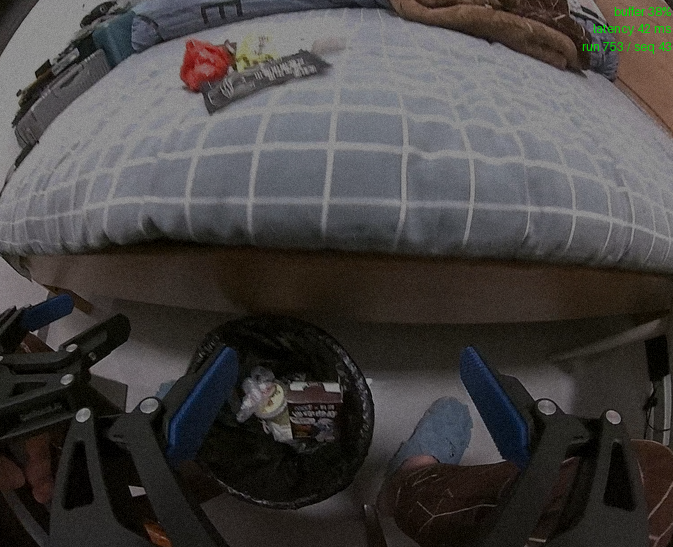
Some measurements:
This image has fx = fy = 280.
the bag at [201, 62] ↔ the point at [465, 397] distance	75.6 centimetres
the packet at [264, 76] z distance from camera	20.1 centimetres
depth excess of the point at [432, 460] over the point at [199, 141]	24.1 centimetres
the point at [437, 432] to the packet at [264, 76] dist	62.4 centimetres
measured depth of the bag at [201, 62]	21.7 centimetres
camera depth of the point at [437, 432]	46.2 centimetres
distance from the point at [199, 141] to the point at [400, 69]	21.0 centimetres
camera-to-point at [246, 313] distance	40.0 centimetres
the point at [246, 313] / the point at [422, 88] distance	37.0 centimetres
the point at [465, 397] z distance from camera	53.4 centimetres
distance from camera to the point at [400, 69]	22.5 centimetres
